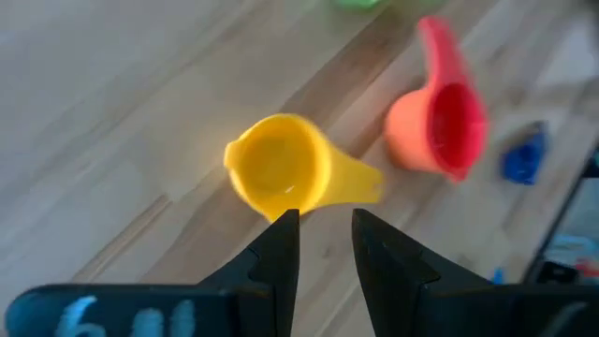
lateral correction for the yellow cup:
Left: 18 mm
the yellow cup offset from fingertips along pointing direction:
132 mm
